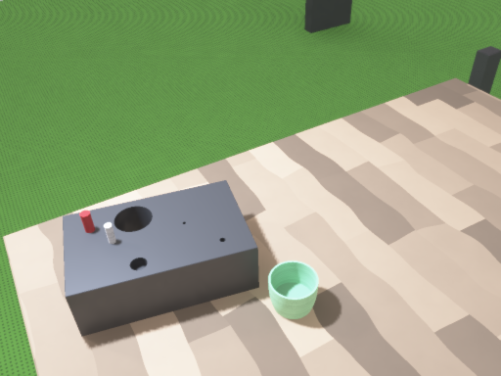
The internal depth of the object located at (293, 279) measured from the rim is 3.2 cm.
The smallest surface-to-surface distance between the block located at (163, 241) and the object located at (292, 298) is 1.7 cm.
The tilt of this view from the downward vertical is 51°.
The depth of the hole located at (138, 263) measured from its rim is 1.3 cm.
